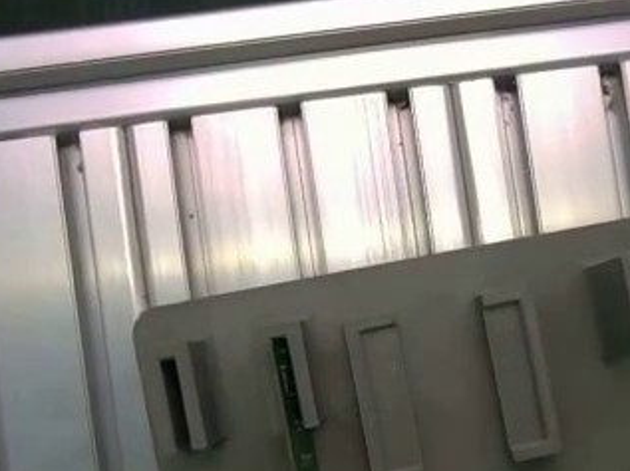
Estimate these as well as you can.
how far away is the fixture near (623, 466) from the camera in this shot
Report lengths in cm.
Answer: roughly 26 cm
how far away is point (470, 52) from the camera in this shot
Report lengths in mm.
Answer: roughly 292 mm
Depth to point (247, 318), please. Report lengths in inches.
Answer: roughly 11 in
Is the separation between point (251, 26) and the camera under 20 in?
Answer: yep
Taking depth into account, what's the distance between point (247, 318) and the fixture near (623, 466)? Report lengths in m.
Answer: roughly 0.14 m
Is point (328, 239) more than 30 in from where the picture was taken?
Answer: nope
